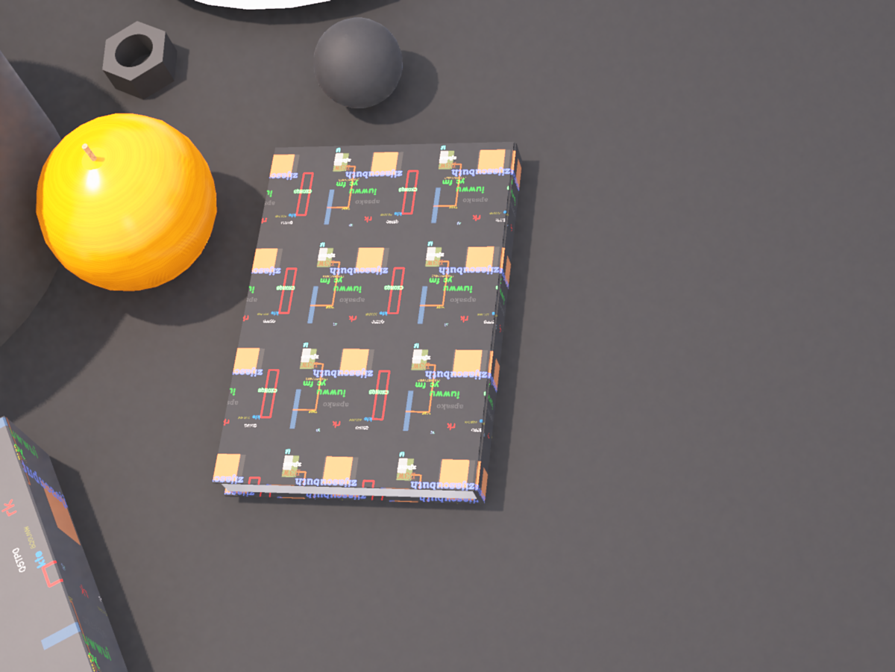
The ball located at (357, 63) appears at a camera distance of 75.4 cm.
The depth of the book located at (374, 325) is 71.5 cm.
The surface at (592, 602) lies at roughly 65.3 cm from the camera.
